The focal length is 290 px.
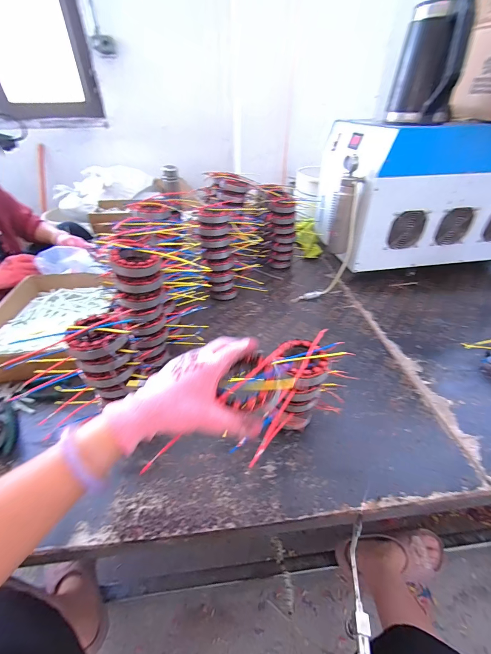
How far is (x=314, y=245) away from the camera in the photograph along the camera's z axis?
3.482 feet

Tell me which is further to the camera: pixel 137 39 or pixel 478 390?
pixel 137 39

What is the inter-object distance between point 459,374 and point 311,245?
0.63 meters

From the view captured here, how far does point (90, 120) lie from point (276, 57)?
3.478 feet

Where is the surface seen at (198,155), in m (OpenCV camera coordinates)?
(-0.299, -1.102, 1.836)

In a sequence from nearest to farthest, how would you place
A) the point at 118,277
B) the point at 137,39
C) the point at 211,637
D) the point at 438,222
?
the point at 118,277
the point at 211,637
the point at 438,222
the point at 137,39

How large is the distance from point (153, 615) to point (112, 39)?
2.28 m

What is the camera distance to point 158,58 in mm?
1513

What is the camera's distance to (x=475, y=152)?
74.7 cm

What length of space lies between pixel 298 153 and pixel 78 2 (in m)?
1.23

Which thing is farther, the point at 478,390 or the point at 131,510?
the point at 478,390

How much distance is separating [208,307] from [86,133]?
5.083 feet

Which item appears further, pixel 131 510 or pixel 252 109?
pixel 252 109

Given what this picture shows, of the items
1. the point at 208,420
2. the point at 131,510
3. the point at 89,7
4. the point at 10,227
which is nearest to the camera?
the point at 208,420

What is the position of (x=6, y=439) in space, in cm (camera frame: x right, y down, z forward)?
(-40.8, 19.2, 48.7)

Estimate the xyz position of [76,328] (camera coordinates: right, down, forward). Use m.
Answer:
(-0.255, 0.002, 0.432)

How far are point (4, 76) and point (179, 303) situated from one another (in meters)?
1.41

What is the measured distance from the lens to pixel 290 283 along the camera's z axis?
0.95 m

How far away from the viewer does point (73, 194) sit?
1.44 meters

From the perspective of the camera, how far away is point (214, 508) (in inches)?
16.53

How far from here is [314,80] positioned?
1246 mm

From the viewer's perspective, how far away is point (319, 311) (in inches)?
31.74

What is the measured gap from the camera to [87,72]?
1.48 metres
